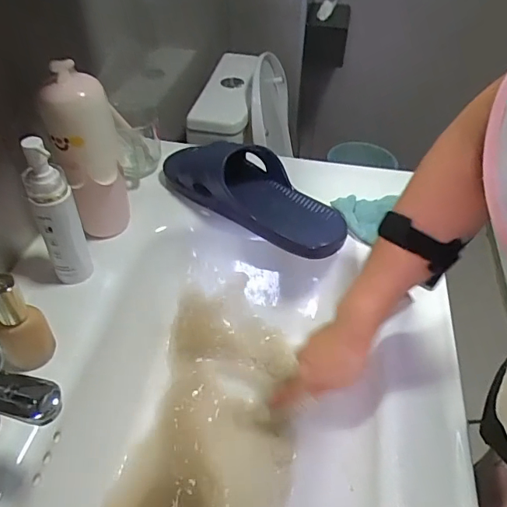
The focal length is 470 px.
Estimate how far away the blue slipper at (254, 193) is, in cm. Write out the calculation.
Edge pixels: (173, 153), (343, 245)
Physical span across the view ≈ 26.4 cm
Apparent span = √((343 - 173)² + (245 - 153)²) = 193 px
Distance from the camera = focal length × physical span / apparent span = 470 × 26.4 / 193 = 64.3 cm
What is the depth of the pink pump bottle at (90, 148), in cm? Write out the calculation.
Edge pixels: (61, 60), (116, 236)
Physical span across the view ≈ 21.5 cm
Apparent span = √((116 - 61)² + (236 - 60)²) = 184 px
Distance from the camera = focal length × physical span / apparent span = 470 × 21.5 / 184 = 54.9 cm
